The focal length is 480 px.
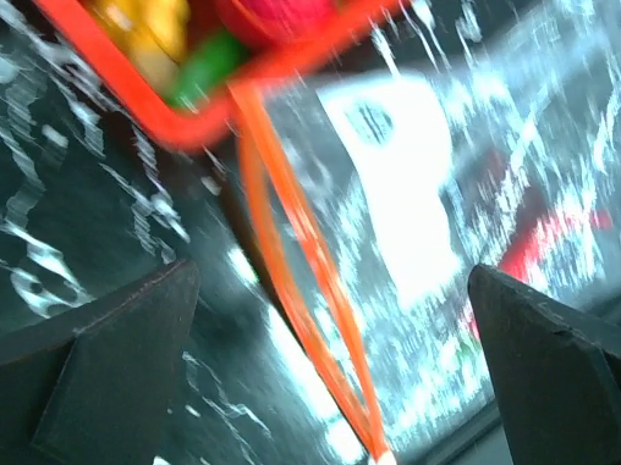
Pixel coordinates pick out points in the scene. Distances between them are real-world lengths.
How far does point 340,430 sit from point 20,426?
0.857 feet

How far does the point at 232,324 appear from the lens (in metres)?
0.29

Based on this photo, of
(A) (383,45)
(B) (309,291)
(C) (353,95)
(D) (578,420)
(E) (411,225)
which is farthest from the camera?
(A) (383,45)

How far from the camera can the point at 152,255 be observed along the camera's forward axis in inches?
11.22

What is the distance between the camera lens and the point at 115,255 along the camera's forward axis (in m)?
0.28

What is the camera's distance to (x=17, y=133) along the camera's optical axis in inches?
10.69

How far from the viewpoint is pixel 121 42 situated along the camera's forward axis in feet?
0.84

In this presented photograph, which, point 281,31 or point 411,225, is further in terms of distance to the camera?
point 411,225

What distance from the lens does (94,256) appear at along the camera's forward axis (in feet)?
0.91

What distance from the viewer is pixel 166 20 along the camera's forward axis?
0.827 ft

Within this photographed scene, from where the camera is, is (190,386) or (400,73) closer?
(190,386)

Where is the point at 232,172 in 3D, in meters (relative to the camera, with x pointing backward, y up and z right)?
(-0.303, 0.038, -0.049)

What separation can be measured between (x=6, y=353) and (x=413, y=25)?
1.138 feet

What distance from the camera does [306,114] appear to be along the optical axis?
22.8cm

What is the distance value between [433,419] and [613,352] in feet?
0.89

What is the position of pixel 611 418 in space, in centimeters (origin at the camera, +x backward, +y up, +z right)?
(-6.9, -2.8, 4.5)

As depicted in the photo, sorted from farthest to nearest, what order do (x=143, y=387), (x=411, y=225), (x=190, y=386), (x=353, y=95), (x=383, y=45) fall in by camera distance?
1. (x=383, y=45)
2. (x=190, y=386)
3. (x=411, y=225)
4. (x=353, y=95)
5. (x=143, y=387)

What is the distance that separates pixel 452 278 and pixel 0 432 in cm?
30.1

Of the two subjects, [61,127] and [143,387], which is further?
[61,127]

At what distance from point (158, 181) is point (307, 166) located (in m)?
0.11

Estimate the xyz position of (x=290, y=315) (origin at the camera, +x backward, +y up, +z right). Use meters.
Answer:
(-0.303, -0.052, -0.012)

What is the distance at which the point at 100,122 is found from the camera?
0.28 meters

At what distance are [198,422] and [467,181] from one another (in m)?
0.24
